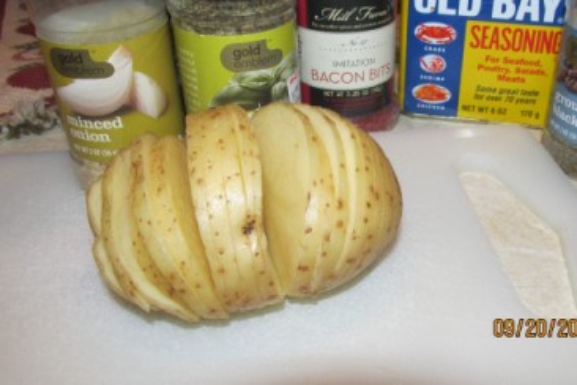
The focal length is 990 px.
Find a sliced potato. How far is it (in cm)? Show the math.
Position in the image: (243, 210)
Opposite edges: (95, 239), (398, 182)
Size in the image = sqrt((398 - 95)^2 + (239 - 182)^2) = 308 px
Physical size: about 10.6 cm
Distance from the camera = focal length * physical size / size in the image = 990 * 10.6 / 308 = 34.1 cm
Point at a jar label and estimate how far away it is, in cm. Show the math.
Position in the image: (115, 92)
Opposite edges: (59, 103), (175, 79)
Size in the image = sqrt((175 - 59)^2 + (103 - 79)^2) = 118 px
Physical size: about 4.8 cm
Distance from the camera = focal length * physical size / size in the image = 990 * 4.8 / 118 = 40.3 cm
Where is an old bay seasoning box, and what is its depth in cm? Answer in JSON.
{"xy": [483, 21], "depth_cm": 45.9}
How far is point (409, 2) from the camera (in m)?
0.46
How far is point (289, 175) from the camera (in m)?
0.34
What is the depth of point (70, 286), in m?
0.38
